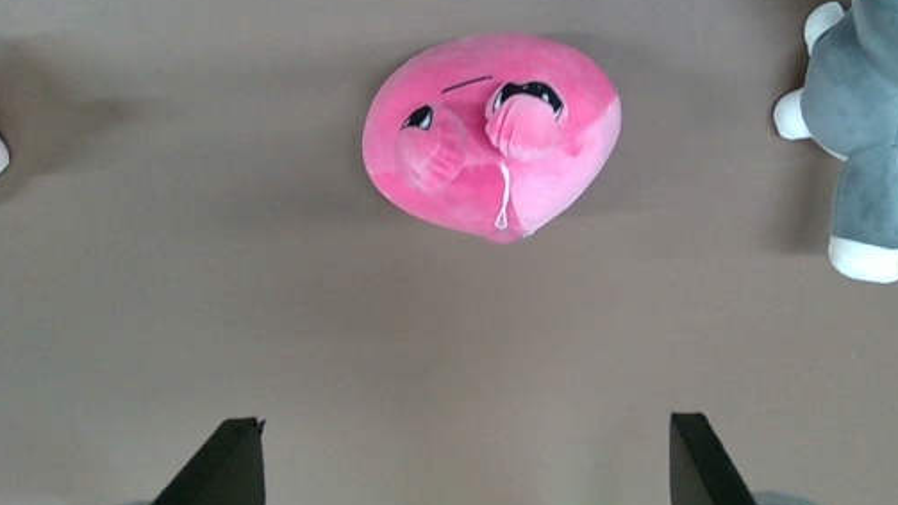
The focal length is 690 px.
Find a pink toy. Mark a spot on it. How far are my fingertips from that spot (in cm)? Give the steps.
Where the fingertips would meet: at (467, 427), depth ≈ 16.4 cm
Pink toy: at (486, 136), depth ≈ 43.7 cm
Ahead = object depth - fingertip depth = 43.7 - 16.4 = 27.3 cm
Right of the fingertips ≈ -0.6 cm
Down from the fingertips ≈ -8.5 cm
Distance = √(ahead² + right² + down²) = √(27.3² + (-0.6)² + (-8.5)²) = 28.6 cm
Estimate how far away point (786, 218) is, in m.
0.599
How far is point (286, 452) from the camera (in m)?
0.687
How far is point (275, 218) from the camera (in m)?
0.615
